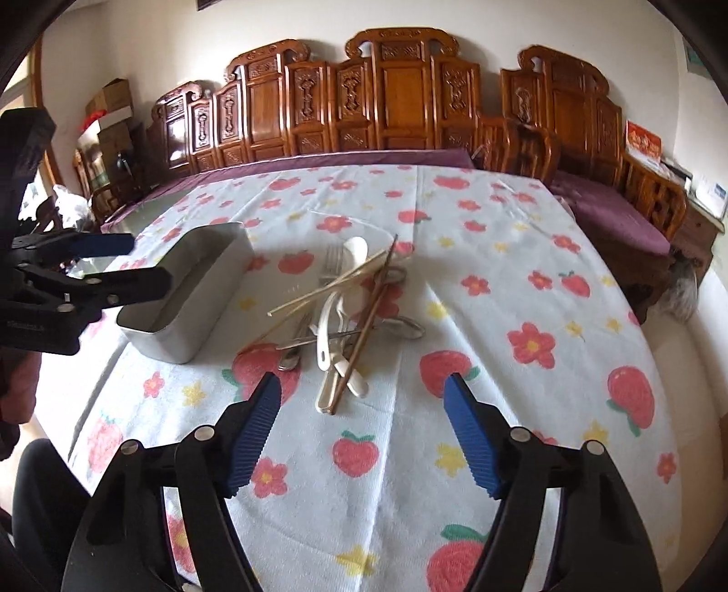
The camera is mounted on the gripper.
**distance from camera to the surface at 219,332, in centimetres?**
28.7 cm

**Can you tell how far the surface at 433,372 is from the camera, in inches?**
9.2 in

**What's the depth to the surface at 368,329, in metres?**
0.265 m

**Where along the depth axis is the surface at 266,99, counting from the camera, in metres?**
1.085 m

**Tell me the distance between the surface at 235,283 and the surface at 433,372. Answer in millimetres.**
262 mm

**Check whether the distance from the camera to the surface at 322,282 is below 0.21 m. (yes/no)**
no

